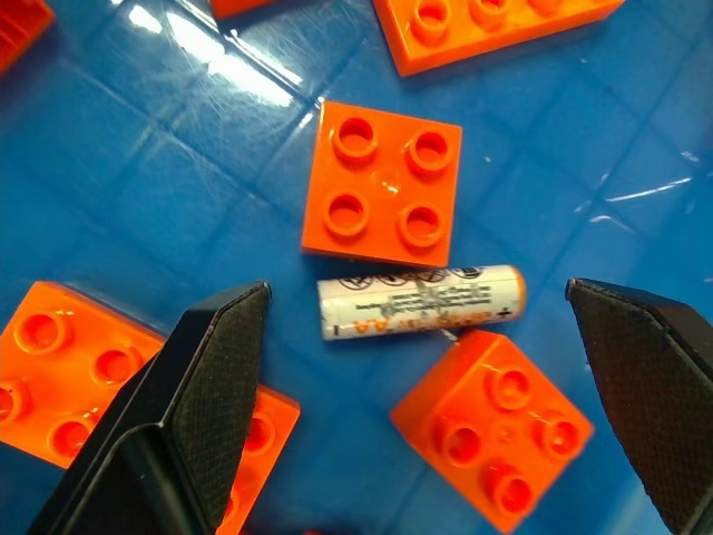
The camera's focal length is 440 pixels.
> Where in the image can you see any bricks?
(383, 185)
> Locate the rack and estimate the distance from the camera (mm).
I don't see a rack.
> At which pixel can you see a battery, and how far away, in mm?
(420, 301), 102mm
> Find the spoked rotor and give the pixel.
I don't see any spoked rotor in this image.
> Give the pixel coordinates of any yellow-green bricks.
I can't tell, because I don't see any yellow-green bricks.
